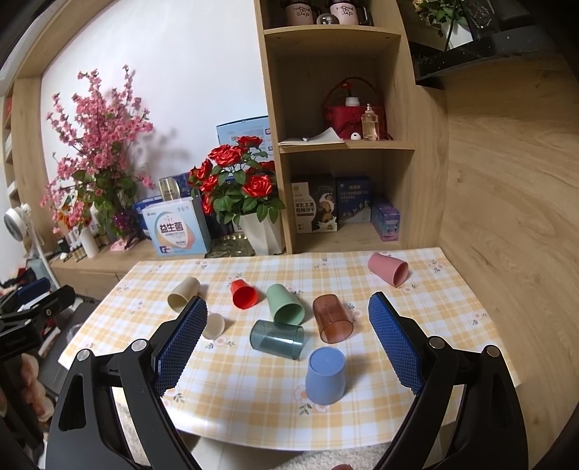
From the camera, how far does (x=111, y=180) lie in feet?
3.007

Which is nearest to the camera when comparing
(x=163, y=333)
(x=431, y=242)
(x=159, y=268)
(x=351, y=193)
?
(x=163, y=333)

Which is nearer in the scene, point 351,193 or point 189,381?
point 189,381

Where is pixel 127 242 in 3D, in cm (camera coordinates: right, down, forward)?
(-94.4, 1.4, 108.6)

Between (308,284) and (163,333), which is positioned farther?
(308,284)

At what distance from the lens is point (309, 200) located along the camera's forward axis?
88.3 centimetres

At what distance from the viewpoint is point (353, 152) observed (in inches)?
35.50

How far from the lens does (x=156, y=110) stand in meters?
0.886

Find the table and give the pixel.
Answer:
(362, 426)

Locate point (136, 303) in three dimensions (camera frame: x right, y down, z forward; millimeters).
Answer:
(-488, 209, 591)

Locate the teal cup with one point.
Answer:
(277, 339)

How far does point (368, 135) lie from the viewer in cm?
64.5

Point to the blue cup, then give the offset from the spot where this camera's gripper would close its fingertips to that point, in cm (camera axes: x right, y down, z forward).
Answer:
[325,376], offset (5.5, 15.4, 13.8)

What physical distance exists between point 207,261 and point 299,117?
0.691 meters

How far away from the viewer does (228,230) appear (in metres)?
1.033

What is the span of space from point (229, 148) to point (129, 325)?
2.060ft

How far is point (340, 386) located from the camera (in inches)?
11.29

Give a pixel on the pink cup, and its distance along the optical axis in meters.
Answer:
(388,269), 0.543 meters

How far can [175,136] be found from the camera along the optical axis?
0.952m

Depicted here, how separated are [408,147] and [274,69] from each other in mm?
498

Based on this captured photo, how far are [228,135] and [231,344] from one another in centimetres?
80.3
